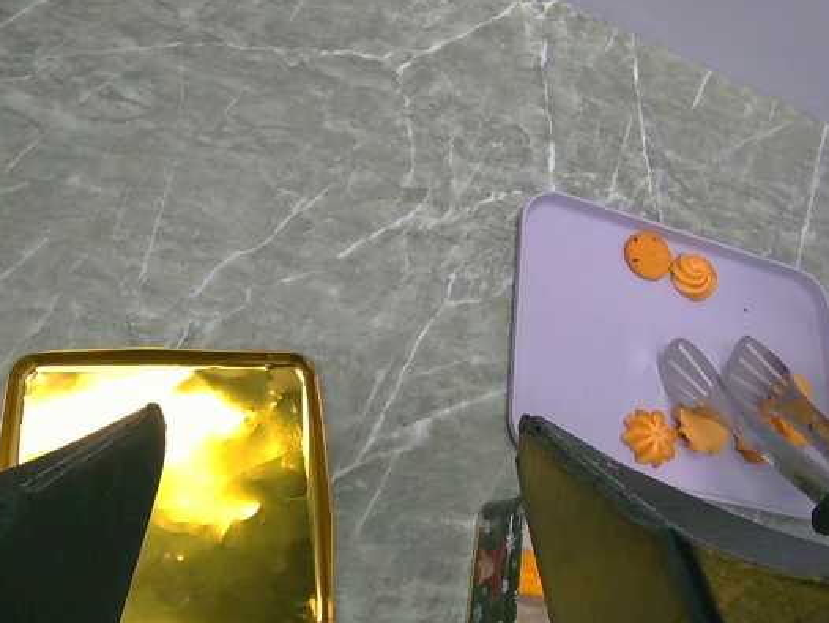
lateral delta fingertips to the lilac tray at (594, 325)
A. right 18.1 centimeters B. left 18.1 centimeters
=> A.
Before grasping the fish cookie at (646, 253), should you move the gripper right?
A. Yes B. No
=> A.
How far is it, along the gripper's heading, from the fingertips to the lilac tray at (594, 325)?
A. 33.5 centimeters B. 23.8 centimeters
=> B.
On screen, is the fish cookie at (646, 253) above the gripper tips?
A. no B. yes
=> B.
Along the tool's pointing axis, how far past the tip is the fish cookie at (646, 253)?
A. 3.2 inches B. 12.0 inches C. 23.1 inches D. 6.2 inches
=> B.
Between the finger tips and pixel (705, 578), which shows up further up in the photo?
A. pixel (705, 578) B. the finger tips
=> B.
